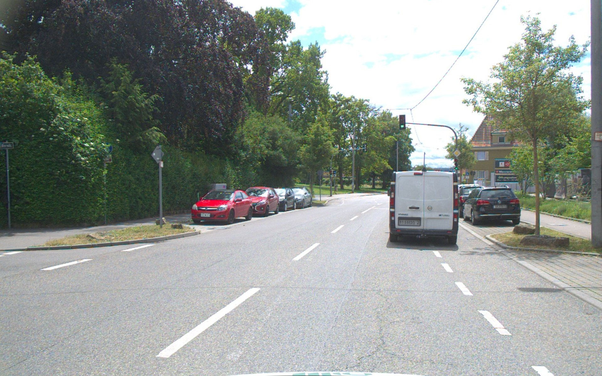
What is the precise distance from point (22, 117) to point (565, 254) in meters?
17.6

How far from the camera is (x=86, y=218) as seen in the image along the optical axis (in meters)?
18.6

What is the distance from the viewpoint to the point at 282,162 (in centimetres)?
4018

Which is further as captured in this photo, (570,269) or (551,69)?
(551,69)

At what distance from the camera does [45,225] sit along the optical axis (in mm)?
17886

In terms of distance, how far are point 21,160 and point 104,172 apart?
2.96 metres

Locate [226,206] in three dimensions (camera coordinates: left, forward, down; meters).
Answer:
(3.34, 21.30, 0.85)

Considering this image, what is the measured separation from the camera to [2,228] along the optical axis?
56.4 feet

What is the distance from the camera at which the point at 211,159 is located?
3202cm

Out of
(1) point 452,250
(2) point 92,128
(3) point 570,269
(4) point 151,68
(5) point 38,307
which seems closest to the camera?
(5) point 38,307

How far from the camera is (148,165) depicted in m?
22.9

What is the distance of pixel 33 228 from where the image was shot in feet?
58.2

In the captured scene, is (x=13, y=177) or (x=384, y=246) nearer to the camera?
(x=384, y=246)

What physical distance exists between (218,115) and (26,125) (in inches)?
556

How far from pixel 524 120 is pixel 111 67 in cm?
1736

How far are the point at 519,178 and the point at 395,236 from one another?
2670 cm

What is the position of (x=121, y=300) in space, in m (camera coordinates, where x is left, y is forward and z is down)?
(2.50, 6.84, 1.49)

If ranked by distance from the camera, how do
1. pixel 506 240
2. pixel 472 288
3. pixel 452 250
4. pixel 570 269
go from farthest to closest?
pixel 506 240, pixel 452 250, pixel 570 269, pixel 472 288

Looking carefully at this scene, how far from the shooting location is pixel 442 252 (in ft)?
40.0

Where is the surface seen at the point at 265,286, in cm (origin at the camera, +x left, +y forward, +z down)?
(61, 764, 146)

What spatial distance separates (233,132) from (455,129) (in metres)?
17.0

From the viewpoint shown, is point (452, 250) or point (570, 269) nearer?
point (570, 269)

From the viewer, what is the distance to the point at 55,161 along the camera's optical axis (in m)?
17.9
